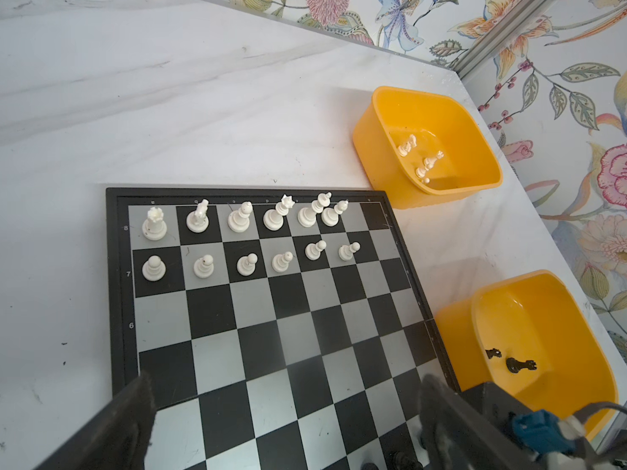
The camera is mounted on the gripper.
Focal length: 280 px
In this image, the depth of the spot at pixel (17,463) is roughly 154 mm.
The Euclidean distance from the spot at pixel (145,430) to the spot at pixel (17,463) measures 156 mm.
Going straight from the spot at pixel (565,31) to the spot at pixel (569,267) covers 469 mm.
